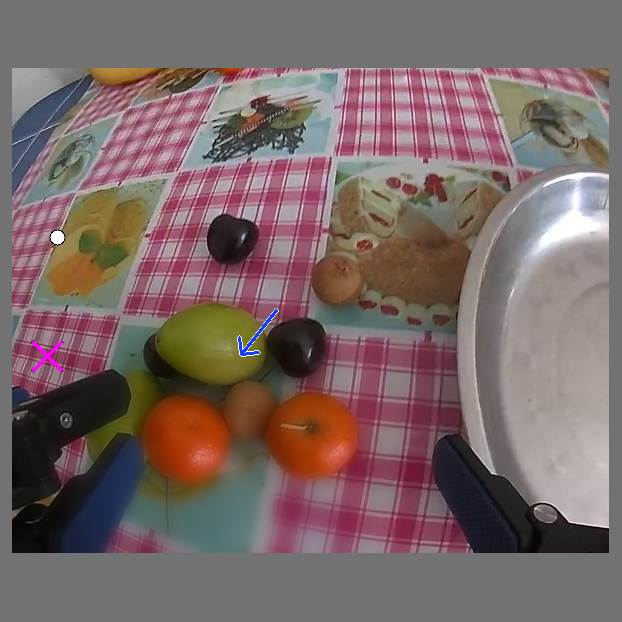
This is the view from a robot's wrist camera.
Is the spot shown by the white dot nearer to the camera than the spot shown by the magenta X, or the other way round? spot shown by the magenta X
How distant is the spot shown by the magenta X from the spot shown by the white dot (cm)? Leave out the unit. 12.2
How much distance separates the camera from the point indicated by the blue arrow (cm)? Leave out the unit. 15.2
